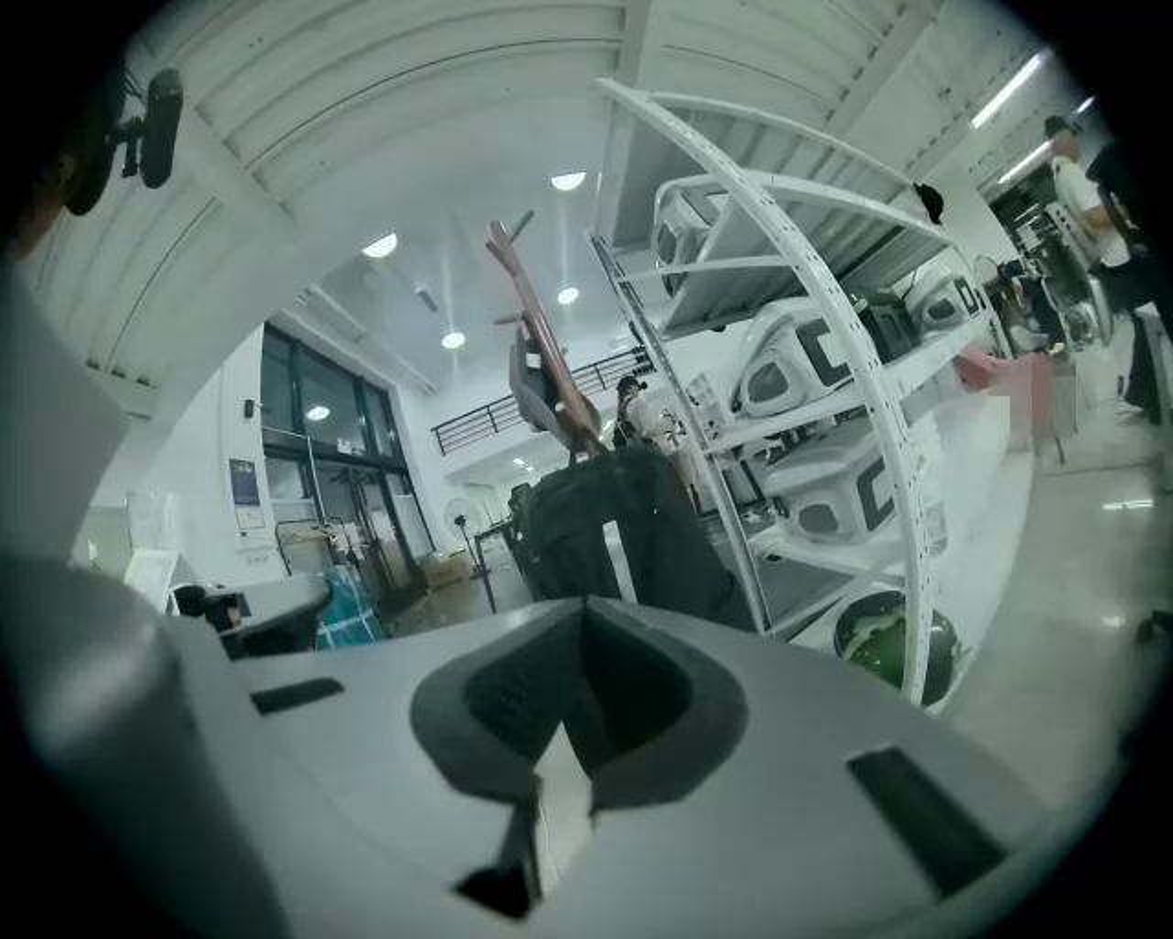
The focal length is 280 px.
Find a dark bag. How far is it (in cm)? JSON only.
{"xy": [633, 486], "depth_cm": 38.2}
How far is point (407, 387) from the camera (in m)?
5.47
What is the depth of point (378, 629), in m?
1.78
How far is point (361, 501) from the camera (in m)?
3.52
